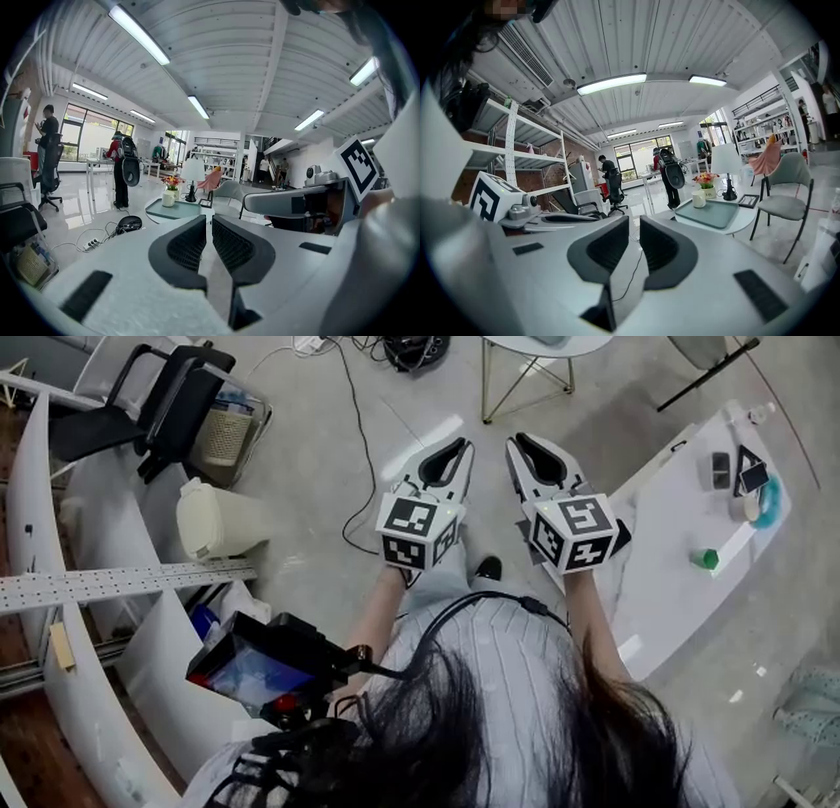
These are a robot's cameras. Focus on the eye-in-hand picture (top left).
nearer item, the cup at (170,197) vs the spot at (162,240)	the spot at (162,240)
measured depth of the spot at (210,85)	1.99 m
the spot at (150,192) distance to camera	2.54 m
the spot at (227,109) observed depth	2.89 m
